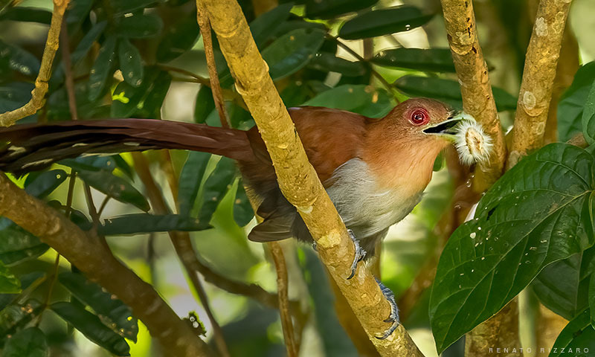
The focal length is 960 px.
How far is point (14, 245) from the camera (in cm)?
68.8
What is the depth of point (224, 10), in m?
0.431
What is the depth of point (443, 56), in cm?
71.4
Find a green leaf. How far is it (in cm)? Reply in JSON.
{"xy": [448, 91], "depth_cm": 70.8}
